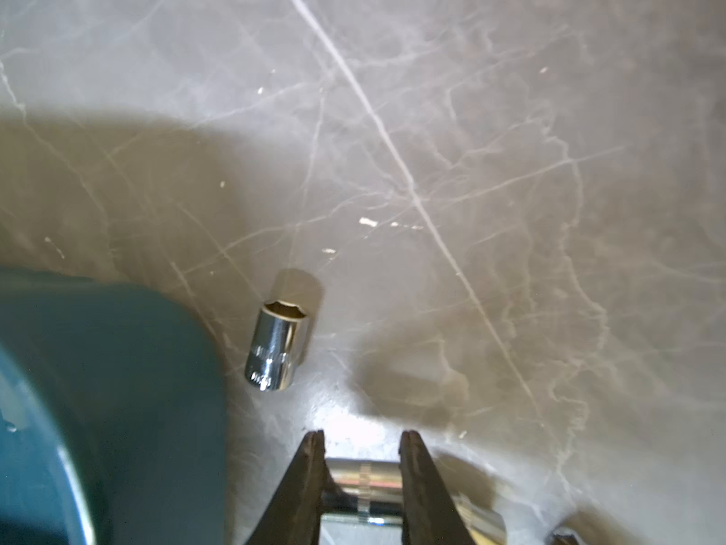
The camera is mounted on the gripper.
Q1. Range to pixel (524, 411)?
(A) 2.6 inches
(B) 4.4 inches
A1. B

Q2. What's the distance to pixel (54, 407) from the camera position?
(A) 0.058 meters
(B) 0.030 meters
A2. A

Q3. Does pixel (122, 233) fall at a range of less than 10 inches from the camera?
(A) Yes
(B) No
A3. A

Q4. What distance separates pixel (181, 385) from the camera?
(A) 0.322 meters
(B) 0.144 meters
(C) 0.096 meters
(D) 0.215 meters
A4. C

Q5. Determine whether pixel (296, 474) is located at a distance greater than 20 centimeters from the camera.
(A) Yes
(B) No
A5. B

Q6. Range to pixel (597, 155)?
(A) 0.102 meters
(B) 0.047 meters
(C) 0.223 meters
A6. A

